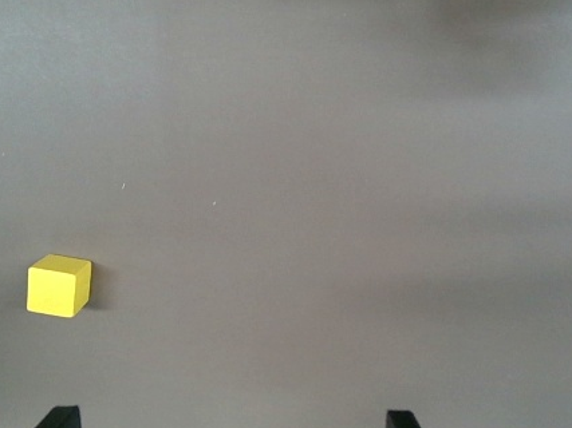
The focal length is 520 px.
Tell me how far into the scene pixel (x=536, y=420) sits, measured from the camera.
0.624 m
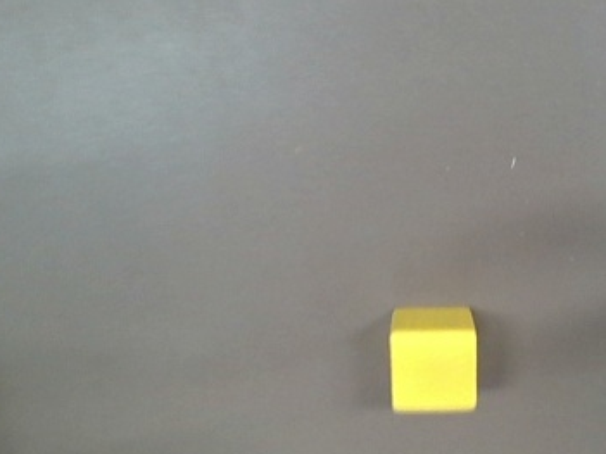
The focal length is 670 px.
Tell me how far into the scene pixel (x=178, y=268) sits, measured from the camera.
0.446 m
